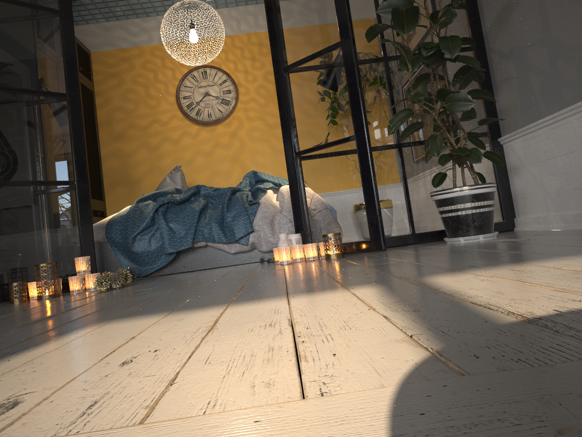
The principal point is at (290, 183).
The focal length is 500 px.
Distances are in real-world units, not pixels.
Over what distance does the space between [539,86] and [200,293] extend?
2134 millimetres

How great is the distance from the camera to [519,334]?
618 millimetres

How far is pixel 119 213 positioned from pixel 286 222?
1298 mm

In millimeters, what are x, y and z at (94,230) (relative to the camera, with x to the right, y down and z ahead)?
(-1418, 335, 3620)

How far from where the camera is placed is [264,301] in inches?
51.4

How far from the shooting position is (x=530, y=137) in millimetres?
2892

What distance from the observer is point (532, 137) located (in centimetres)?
287

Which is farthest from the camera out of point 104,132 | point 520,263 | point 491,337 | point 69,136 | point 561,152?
point 104,132

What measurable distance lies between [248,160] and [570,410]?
5.58 m

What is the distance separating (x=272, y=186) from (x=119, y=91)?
118 inches

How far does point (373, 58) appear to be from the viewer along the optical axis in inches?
130

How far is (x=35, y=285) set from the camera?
2.70m

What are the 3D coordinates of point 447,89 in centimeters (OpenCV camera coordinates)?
(83, -51, 268)

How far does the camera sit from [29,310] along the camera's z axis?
80.5 inches

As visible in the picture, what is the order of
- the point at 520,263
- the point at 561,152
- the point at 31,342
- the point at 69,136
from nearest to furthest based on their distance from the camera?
the point at 31,342 < the point at 520,263 < the point at 561,152 < the point at 69,136

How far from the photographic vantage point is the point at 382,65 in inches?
130

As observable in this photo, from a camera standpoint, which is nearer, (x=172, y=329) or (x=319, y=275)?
(x=172, y=329)

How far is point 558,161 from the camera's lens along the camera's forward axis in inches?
104

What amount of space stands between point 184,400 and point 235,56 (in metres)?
5.78

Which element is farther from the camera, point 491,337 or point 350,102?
point 350,102

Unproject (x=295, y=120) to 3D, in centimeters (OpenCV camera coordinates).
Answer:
(3, -40, 317)

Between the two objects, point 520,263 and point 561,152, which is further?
point 561,152

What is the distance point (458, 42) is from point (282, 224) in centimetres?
165
